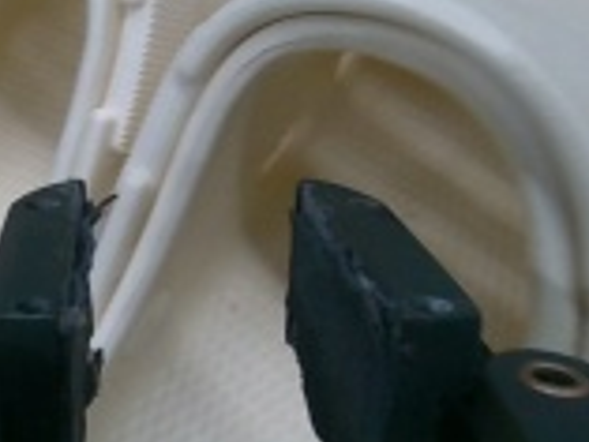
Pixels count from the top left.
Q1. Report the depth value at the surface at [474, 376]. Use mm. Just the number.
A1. 78

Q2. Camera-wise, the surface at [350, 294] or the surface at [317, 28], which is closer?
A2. surface at [350, 294]

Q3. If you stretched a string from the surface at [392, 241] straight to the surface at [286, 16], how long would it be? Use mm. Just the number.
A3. 57

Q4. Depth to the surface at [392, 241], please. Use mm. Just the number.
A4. 91

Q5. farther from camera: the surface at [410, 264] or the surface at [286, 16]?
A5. surface at [286, 16]

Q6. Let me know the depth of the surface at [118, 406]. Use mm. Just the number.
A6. 199

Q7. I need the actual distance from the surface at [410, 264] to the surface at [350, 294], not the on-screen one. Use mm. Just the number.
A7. 7

